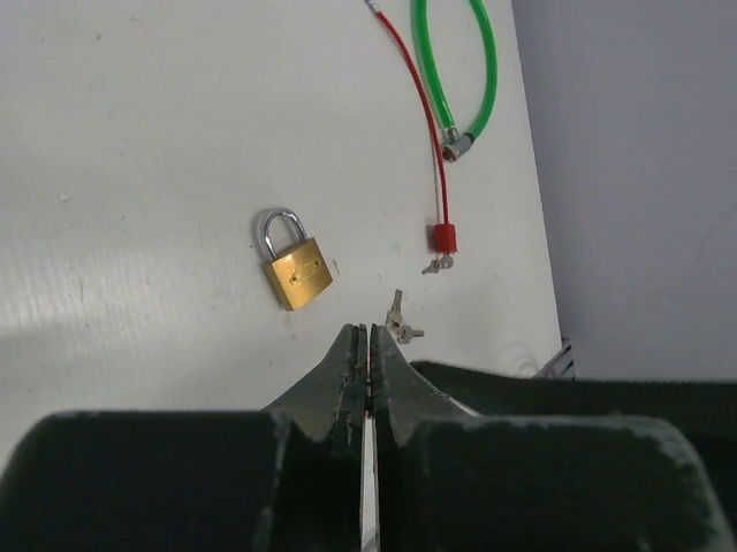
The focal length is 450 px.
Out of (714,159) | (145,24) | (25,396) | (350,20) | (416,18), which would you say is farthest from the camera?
(714,159)

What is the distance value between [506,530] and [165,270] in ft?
0.919

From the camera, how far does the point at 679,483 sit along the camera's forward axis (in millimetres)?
31

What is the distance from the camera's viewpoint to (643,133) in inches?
25.89

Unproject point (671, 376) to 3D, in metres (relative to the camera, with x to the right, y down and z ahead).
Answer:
(0.477, 0.151, 0.703)

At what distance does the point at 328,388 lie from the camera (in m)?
0.091

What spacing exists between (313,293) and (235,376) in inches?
3.22

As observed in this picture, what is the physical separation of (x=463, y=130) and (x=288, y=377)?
385 millimetres

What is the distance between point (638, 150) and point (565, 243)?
0.176 metres

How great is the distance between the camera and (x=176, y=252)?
28.1 centimetres

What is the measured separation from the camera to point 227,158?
1.021 ft

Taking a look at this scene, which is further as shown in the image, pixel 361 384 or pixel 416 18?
pixel 416 18

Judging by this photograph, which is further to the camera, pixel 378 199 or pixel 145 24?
pixel 378 199

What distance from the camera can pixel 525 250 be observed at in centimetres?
67.3

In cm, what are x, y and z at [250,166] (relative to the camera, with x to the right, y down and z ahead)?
(-8.5, -8.2, 32.4)

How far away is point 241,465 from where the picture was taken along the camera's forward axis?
0.032 meters

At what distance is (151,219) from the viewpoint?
27.0cm

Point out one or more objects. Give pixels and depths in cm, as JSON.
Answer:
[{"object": "brass padlock", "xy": [297, 270], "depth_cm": 33.1}]
